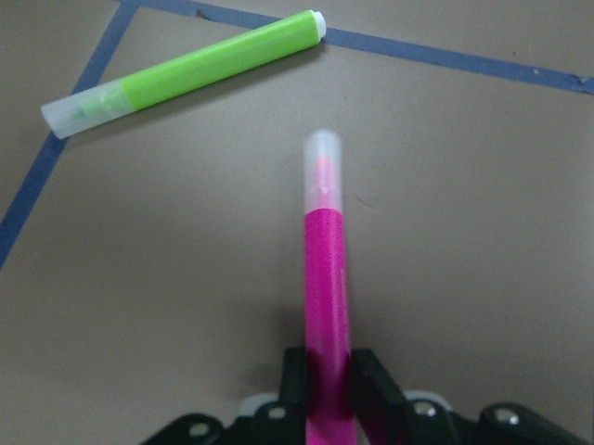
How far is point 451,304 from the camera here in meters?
0.17

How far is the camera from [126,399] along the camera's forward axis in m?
0.16

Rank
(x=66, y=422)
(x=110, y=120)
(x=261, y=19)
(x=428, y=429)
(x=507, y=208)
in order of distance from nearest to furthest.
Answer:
1. (x=428, y=429)
2. (x=66, y=422)
3. (x=507, y=208)
4. (x=110, y=120)
5. (x=261, y=19)

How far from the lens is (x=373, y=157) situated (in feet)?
0.62

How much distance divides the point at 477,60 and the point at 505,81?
0.02 m

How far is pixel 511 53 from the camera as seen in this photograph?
20.8cm

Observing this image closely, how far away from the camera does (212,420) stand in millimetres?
106

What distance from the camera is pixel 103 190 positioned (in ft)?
0.61

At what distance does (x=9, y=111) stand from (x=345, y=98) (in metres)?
0.16

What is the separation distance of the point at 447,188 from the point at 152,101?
0.447ft

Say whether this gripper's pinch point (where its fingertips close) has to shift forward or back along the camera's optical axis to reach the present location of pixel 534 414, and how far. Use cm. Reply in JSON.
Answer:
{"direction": "back", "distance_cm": 5.9}

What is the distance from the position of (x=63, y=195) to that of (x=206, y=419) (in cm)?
12.8

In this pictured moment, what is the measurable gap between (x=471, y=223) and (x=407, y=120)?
2.16 inches

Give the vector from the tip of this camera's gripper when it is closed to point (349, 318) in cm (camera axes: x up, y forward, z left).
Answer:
(2.1, 0.5, -0.8)

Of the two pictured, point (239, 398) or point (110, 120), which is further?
point (110, 120)

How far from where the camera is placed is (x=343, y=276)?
0.519 ft

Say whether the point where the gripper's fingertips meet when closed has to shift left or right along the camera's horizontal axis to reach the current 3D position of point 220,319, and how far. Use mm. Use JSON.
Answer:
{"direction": "left", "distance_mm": 42}

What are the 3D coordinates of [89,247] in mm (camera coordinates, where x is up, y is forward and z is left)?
(-10, 178, 86)

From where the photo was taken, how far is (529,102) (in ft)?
0.65

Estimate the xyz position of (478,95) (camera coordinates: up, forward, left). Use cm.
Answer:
(5.9, 20.0, -8.3)

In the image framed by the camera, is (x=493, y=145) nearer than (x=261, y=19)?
Yes

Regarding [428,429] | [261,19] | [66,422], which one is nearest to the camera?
[428,429]

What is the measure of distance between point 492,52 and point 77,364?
22.7 centimetres

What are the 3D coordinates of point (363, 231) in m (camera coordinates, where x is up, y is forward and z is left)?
(-0.004, 0.177, -0.026)

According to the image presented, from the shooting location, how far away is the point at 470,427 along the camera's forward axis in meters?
0.10

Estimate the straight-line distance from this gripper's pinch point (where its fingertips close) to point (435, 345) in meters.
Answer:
0.04

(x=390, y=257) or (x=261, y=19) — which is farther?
(x=261, y=19)
